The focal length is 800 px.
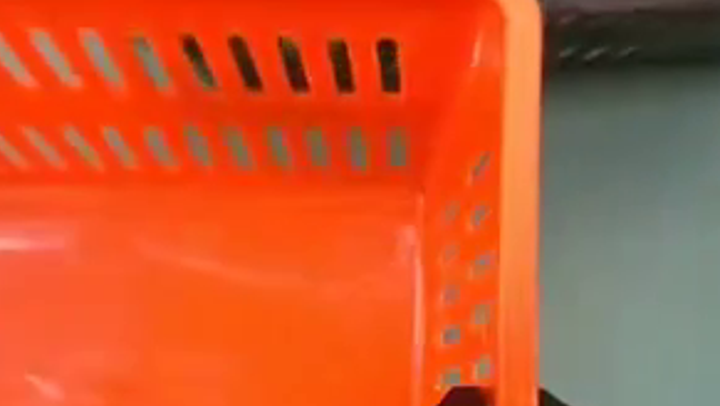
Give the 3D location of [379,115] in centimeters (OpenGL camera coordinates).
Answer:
(0.4, 1.4, -13.4)

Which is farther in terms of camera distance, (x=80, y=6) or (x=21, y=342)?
(x=21, y=342)

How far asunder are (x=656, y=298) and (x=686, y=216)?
0.024m

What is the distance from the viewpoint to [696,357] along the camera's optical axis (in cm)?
19.6

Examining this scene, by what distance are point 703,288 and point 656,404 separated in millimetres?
34

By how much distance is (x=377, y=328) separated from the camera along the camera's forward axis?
15.6cm

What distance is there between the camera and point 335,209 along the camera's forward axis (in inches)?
6.36

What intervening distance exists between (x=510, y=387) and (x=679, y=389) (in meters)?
0.126

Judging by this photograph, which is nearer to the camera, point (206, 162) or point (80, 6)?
point (80, 6)

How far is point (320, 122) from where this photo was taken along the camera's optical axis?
0.138 m

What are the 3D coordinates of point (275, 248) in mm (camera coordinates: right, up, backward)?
(-16, -9, -160)

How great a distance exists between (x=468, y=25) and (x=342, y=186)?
0.196 feet

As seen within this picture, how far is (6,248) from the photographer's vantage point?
16.2 cm

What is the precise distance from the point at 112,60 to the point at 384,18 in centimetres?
4.1

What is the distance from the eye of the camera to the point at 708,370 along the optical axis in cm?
19.5

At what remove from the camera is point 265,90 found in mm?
128

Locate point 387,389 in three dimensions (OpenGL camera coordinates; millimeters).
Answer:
(6, -36, -153)

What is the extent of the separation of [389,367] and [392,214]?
3.0 cm

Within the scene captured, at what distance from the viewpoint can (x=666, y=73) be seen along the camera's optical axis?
21.8 centimetres

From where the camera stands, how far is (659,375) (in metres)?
0.193
